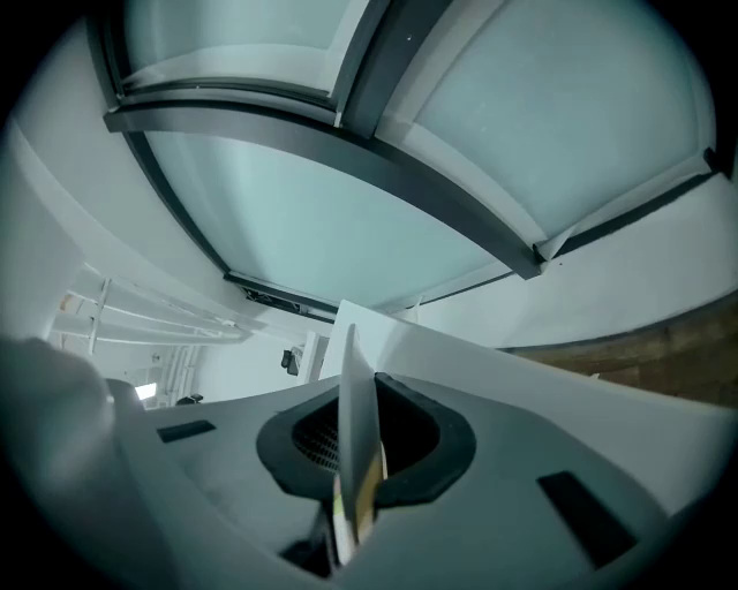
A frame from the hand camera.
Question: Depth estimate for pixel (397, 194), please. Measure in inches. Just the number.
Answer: 14.3

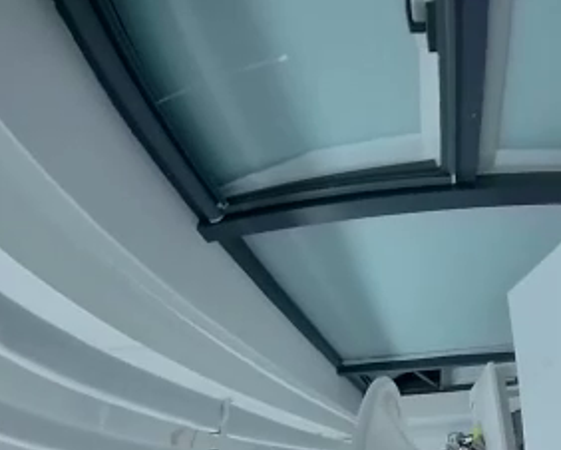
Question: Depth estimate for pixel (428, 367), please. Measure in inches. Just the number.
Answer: 72.6

